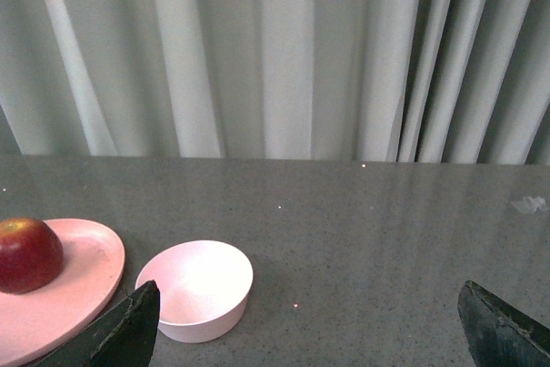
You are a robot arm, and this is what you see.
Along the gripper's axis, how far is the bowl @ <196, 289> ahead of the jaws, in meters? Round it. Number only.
0.24
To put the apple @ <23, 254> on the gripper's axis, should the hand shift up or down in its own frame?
down
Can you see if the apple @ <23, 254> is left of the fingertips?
yes
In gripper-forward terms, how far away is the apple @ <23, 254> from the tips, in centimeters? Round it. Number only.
24
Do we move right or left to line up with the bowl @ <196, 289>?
left
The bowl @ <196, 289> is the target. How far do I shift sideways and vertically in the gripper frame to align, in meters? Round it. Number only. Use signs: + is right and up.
(-0.10, -0.22)
